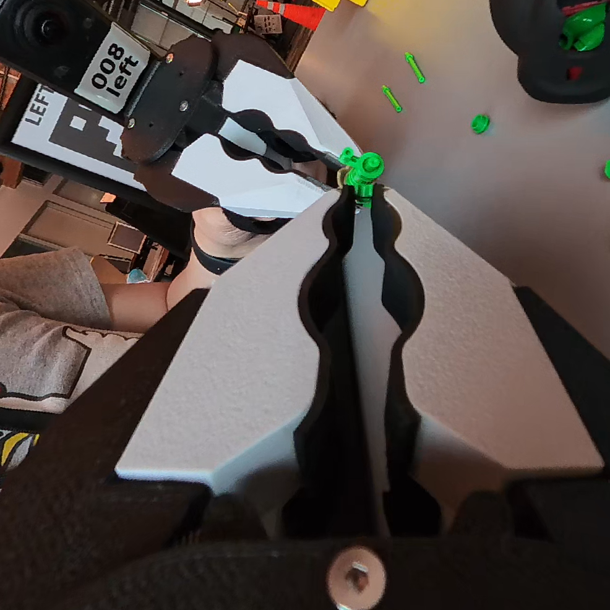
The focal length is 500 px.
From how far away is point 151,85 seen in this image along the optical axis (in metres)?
0.266

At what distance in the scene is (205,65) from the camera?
23.6 cm

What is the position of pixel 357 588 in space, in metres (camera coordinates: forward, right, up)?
(0.058, 0.006, -0.029)

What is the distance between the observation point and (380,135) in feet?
0.992

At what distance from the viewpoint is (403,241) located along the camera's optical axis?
10.6cm

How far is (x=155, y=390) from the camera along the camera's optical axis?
81 mm

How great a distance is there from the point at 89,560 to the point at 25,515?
11 mm

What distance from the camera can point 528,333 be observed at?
3.23 inches

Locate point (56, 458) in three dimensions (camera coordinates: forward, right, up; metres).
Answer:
(0.074, -0.032, -0.019)

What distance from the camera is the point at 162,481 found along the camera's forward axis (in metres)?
0.070

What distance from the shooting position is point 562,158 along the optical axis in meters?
0.144

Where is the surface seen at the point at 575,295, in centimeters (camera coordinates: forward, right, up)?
(12.6, 7.3, 0.3)

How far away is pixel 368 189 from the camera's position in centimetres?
14.0
